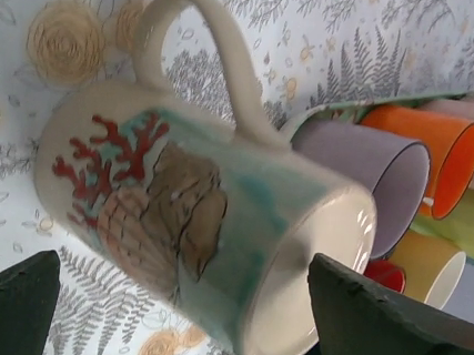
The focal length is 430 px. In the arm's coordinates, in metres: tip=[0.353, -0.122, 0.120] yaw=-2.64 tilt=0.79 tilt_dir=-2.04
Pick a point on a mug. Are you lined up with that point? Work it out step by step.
Mug: pixel (202, 206)
Spot straight below the gripper: (180, 258)
Offset right in the picture: about 0.008 m
Offset up in the picture: about 0.018 m
Picture right, in the arm's axes = (cos(yaw), sin(yaw)) = (cos(-2.64), sin(-2.64)) = (-0.877, -0.481)
Picture up, in the arm's axes = (-sin(yaw), cos(yaw)) = (0.481, -0.877)
Move = offset right * picture right + offset up * picture up = 0.008 * (-0.877, -0.481) + 0.018 * (0.481, -0.877) = (0.002, -0.020) m
New position = tip + move = (0.353, -0.122) + (0.002, -0.020) = (0.355, -0.142) m
Length of the move = sqrt(0.002^2 + (-0.020)^2) = 0.02010 m
Lined up (within 0.02 m)? 0.02010 >= 0.02, so no
